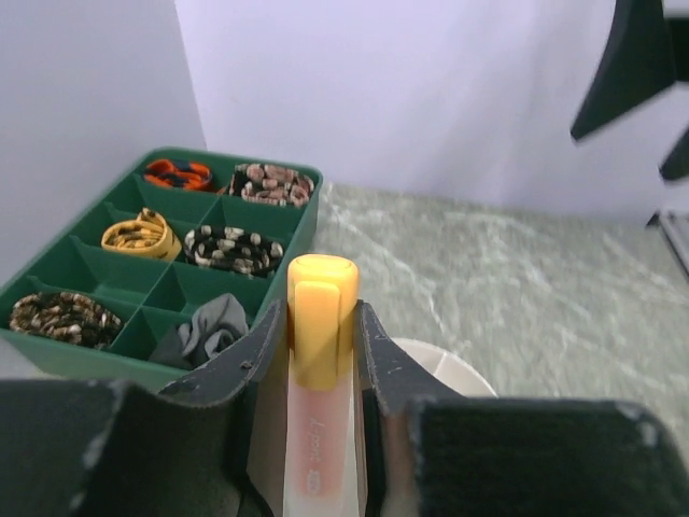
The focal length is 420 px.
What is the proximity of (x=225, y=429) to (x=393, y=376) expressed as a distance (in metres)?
0.034

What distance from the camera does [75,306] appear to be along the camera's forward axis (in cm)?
38.2

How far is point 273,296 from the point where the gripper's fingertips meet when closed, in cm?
24.6

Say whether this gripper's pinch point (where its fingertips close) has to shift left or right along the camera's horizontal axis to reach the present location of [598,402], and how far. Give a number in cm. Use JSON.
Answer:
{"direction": "right", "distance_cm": 2.6}

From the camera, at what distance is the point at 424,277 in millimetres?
517

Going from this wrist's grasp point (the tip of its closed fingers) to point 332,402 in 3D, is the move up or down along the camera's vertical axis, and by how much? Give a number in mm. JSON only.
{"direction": "down", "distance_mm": 33}

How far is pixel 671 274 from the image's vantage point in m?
0.534

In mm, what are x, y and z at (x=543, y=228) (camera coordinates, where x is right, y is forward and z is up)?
(282, 592, 46)

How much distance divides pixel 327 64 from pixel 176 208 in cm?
27.7

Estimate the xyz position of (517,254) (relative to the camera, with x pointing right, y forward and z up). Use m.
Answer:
(0.228, 0.551, 0.009)

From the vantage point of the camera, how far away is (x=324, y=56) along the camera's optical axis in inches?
21.99

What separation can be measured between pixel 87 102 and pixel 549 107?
1.807ft

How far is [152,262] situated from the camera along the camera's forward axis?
431 millimetres

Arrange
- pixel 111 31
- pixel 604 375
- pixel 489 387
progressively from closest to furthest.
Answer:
pixel 489 387, pixel 604 375, pixel 111 31

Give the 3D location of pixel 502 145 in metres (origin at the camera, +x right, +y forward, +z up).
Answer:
(0.224, 0.590, 0.162)

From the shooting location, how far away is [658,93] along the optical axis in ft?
0.962

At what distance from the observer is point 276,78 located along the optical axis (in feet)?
1.940

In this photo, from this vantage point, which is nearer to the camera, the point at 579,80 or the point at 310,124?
the point at 579,80

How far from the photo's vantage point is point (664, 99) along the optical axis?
20.28 inches

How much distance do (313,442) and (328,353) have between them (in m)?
0.041

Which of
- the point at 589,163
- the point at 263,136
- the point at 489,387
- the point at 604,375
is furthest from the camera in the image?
the point at 263,136

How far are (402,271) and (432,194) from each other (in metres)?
0.193

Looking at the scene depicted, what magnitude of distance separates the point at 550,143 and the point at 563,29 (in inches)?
5.68

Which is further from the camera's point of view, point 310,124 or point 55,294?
point 310,124

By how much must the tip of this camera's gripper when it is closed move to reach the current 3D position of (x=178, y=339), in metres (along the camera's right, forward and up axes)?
(-0.133, 0.204, -0.048)

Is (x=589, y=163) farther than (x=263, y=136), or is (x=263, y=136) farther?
(x=263, y=136)

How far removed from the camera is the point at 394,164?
64.0 cm
